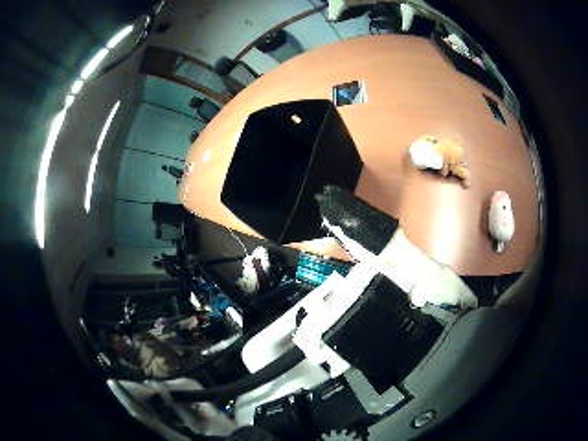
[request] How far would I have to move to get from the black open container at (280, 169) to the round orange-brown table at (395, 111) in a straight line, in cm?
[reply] 49.5 cm
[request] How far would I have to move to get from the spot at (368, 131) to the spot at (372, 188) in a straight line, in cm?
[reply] 21.7 cm
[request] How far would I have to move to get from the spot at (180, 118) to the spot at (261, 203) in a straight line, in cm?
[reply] 645.7 cm
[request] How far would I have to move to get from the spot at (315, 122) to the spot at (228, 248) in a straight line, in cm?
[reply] 270.2 cm
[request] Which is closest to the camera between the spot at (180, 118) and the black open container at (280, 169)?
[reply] the black open container at (280, 169)
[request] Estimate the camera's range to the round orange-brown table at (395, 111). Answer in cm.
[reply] 33.4 cm
